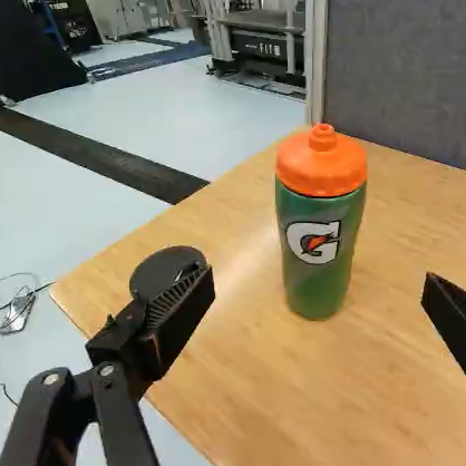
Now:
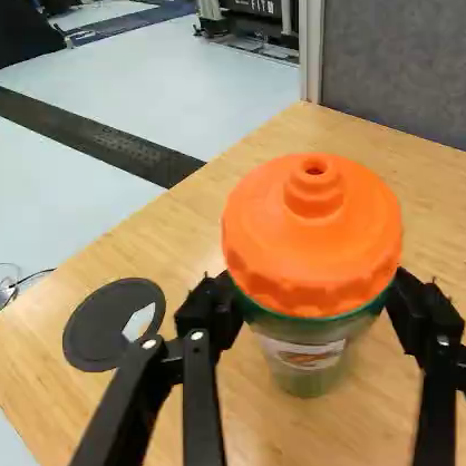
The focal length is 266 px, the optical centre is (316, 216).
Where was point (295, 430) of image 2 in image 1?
[305, 341]
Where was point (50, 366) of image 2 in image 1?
[119, 300]
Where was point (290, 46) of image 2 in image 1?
[293, 83]
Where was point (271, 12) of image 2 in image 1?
[277, 55]
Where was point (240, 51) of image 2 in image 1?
[248, 88]
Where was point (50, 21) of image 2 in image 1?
[74, 58]
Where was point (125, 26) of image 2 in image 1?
[142, 64]
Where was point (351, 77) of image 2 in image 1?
[347, 105]
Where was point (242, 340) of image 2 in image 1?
[264, 286]
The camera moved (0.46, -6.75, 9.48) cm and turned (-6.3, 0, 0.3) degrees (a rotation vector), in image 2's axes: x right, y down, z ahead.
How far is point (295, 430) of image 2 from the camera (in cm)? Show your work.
Same point in image 1: (305, 341)
Lens distortion: small
Without the rotation = (305, 341) rotated by (6.3, 0, -0.3) degrees = (306, 307)
Shift in y = 307 - 430 = -123 px
Pixels from centre = 307 - 216 = 91 px
Depth = (focal length · move down - pixels from centre · move ahead) / shift = (266 · (-6.75) - 91 · 9.48) / (-123) = (-1795.5 - 862.68) / (-123) = -2658.18 / (-123) = 21.6 cm
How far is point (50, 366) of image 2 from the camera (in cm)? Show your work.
Same point in image 1: (119, 300)
Lens distortion: too large to triangulate
Estimated depth ≈ 23.4 cm
